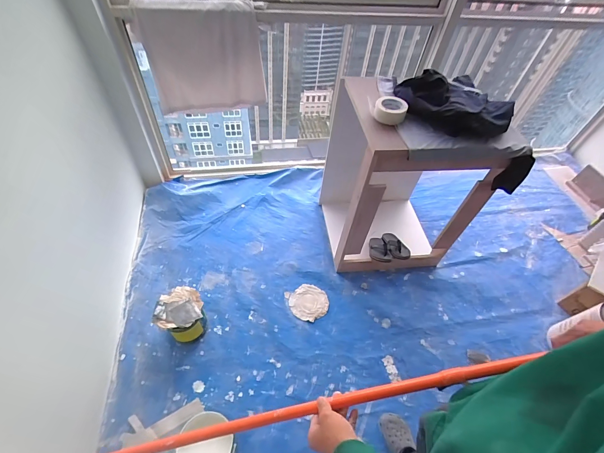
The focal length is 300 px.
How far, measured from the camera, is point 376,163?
1037 millimetres

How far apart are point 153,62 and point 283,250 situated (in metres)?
1.082

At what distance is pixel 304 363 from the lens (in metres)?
1.292

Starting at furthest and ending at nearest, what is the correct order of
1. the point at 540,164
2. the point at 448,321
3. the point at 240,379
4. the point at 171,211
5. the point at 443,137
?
the point at 540,164
the point at 171,211
the point at 448,321
the point at 240,379
the point at 443,137

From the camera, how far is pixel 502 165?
3.636 ft

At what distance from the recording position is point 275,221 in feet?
5.791

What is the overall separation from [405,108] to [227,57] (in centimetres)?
85.2

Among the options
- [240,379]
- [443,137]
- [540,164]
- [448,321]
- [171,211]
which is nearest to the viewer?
[443,137]

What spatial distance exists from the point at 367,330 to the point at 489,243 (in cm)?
96.7

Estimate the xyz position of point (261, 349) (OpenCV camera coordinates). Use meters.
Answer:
(-0.175, 0.535, 1.321)

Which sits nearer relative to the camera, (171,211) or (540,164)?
(171,211)

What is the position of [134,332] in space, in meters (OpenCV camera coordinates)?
(-0.728, 0.460, 1.320)

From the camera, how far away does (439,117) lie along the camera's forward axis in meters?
1.018

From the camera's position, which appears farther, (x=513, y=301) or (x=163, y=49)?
(x=513, y=301)

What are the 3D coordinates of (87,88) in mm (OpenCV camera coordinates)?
(-916, -588, 1296)

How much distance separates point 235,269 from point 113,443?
31.59 inches

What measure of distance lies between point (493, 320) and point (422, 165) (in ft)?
3.060

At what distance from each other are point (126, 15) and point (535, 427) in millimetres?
1694

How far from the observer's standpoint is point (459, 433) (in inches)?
15.25

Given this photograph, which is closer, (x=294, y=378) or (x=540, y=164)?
(x=294, y=378)

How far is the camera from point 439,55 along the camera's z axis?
209.4cm

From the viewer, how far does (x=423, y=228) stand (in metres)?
1.833

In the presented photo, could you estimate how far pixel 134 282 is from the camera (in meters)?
1.465
